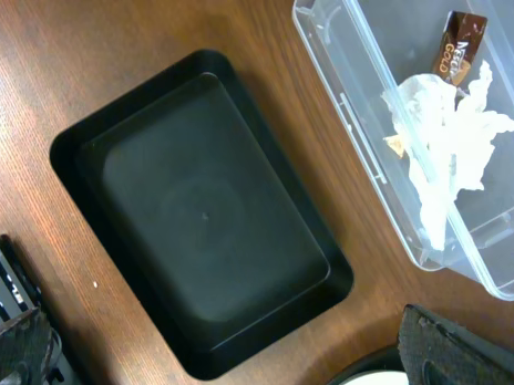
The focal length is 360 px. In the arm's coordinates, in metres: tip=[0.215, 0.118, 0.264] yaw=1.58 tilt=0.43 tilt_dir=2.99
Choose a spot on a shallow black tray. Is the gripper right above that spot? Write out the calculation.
Shallow black tray: at (174, 170)
Spot straight below the gripper: (208, 224)
Gap right in the picture: about -0.036 m
Gap up in the picture: about 0.054 m
Picture right, in the arm's axes = (cos(yaw), sin(yaw)) = (cos(1.58), sin(1.58)) = (-0.009, 1.000)
Picture up, in the arm's axes = (-sin(yaw), cos(yaw)) = (-1.000, -0.009)
Move = gap right * picture right + gap up * picture up = -0.036 * (-0.009, 1.000) + 0.054 * (-1.000, -0.009) = (-0.054, -0.036) m
Goal = tip + move = (0.215, 0.118) + (-0.054, -0.036) = (0.161, 0.082) m
Length of the move = sqrt((-0.054)^2 + (-0.036)^2) = 0.065 m
Lined up (within 0.02 m)? 0.065 >= 0.02, so no
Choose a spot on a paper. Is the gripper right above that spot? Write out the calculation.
Paper: at (456, 128)
Spot straight below the gripper: (208, 224)
Gap right in the picture: about 0.233 m
Gap up in the picture: about 0.095 m
Picture right, in the arm's axes = (cos(yaw), sin(yaw)) = (cos(1.58), sin(1.58)) = (-0.009, 1.000)
Picture up, in the arm's axes = (-sin(yaw), cos(yaw)) = (-1.000, -0.009)
Move = gap right * picture right + gap up * picture up = 0.233 * (-0.009, 1.000) + 0.095 * (-1.000, -0.009) = (-0.097, 0.232) m
Goal = tip + move = (0.215, 0.118) + (-0.097, 0.232) = (0.118, 0.350) m
Length of the move = sqrt((-0.097)^2 + 0.232^2) = 0.251 m
Lined up (within 0.02 m)? 0.251 >= 0.02, so no
